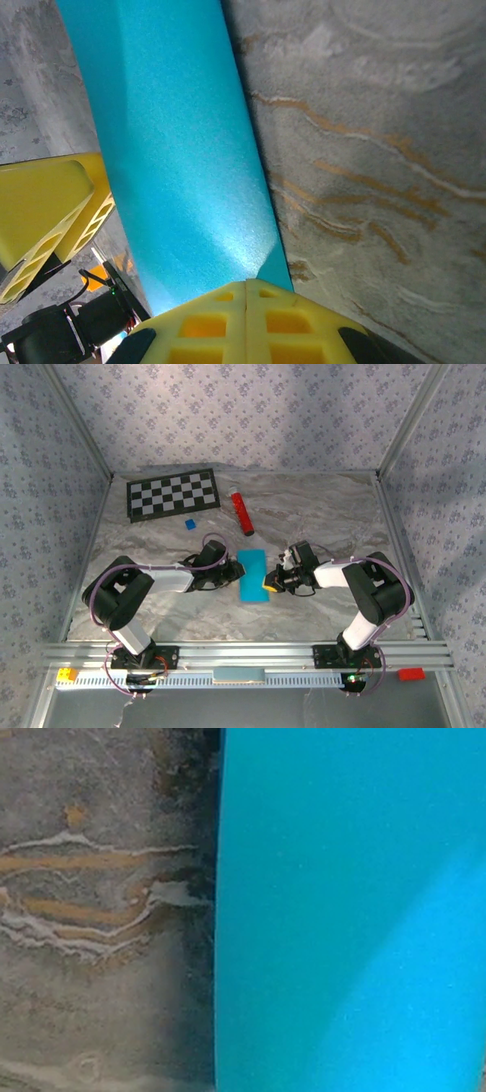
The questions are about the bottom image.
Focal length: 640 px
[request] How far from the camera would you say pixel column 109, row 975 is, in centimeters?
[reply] 8.9 cm
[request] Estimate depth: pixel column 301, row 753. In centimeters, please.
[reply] 9.9 cm
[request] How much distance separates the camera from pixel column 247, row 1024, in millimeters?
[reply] 102 mm
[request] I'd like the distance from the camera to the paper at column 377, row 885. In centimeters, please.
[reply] 11.4 cm
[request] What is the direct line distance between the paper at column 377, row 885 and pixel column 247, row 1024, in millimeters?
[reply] 35 mm
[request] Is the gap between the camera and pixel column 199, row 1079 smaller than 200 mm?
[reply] Yes
